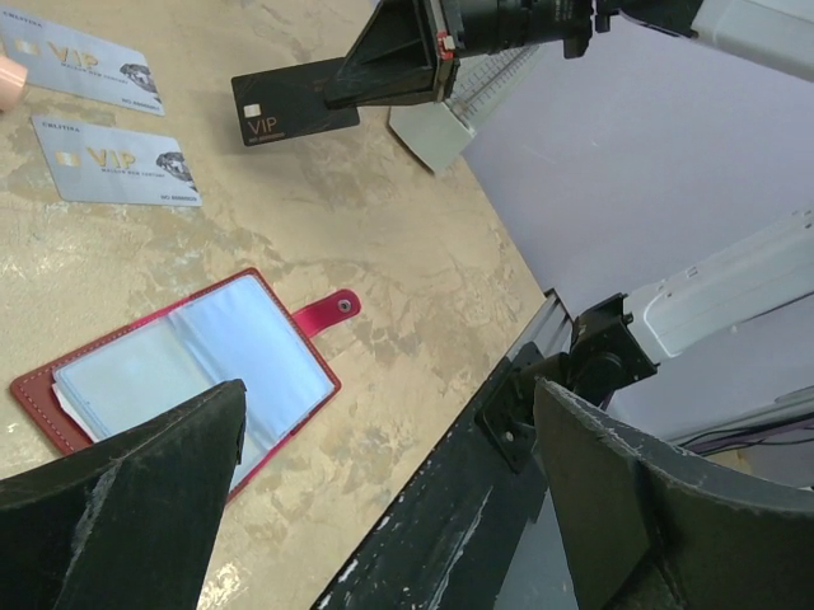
Q1. Which sideways nudge to the dark card @ 281,102 is the risky one with the grey card @ 66,60 nearby, right or left from the camera's view?
[A] left [B] right
A1. [A] left

Q2. After a pan to centre the dark card @ 281,102 that stops halfway, on which side of centre does the dark card @ 281,102 remain, right or left?
[A] right [B] left
A2. [B] left

Q3. Were the photo reflected across its vertical midline, where would the grey card @ 66,60 end up, right or left?
[A] left [B] right
A3. [B] right

